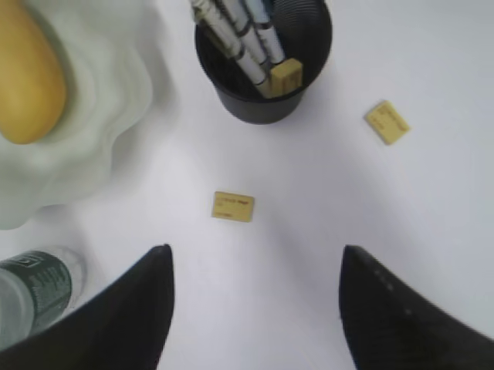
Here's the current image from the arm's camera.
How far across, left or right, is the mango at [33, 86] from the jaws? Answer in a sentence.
Measured left/right from the fingertips, the mango at [33, 86] sits 15.9 centimeters left.
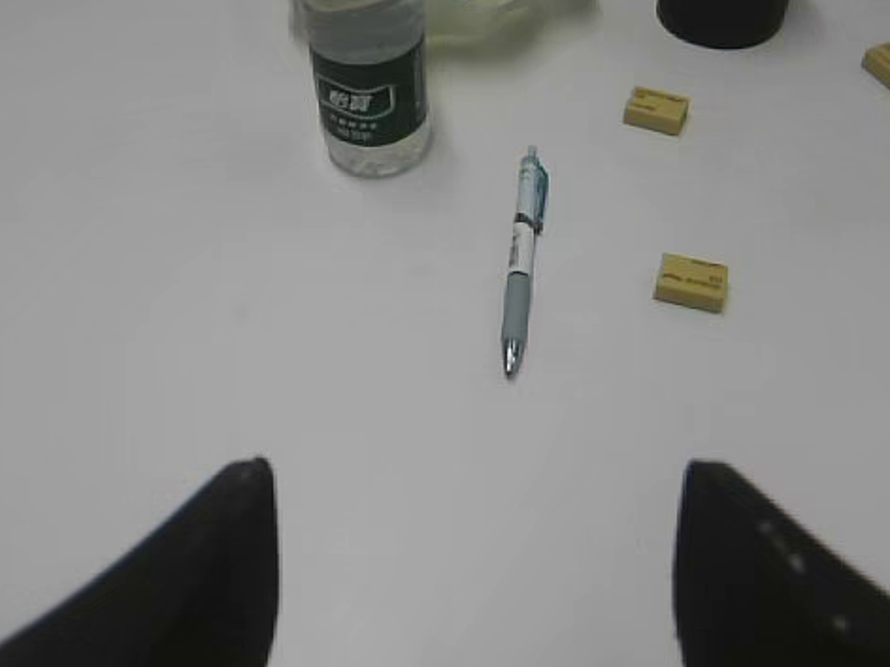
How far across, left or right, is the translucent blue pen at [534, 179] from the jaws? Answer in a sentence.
Measured left/right from the fingertips, the translucent blue pen at [534, 179] sits 3.8 centimeters right.
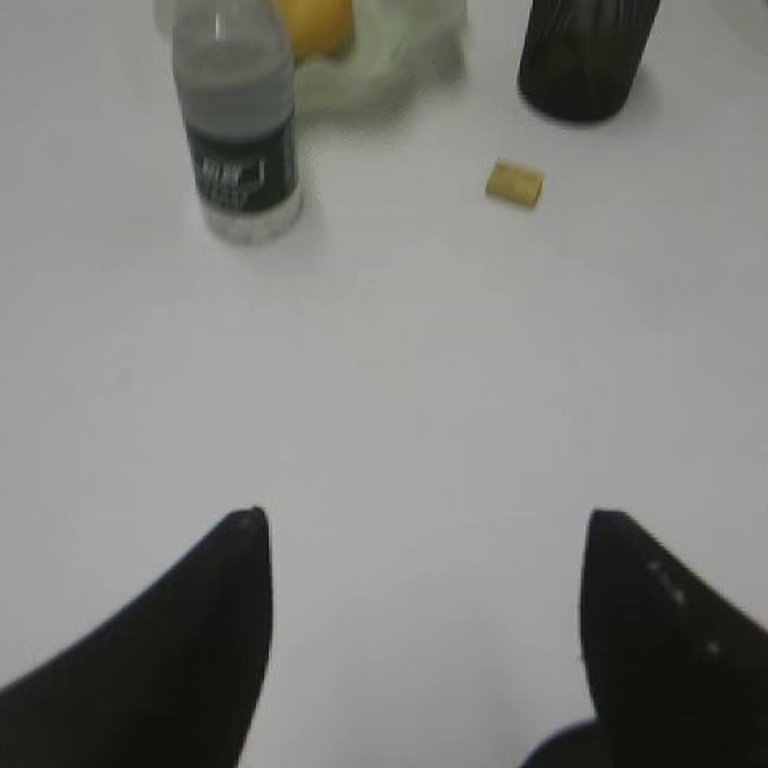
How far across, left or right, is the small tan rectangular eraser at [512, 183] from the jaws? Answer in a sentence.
Measured left/right from the fingertips, the small tan rectangular eraser at [512, 183] sits 5.9 centimeters right.
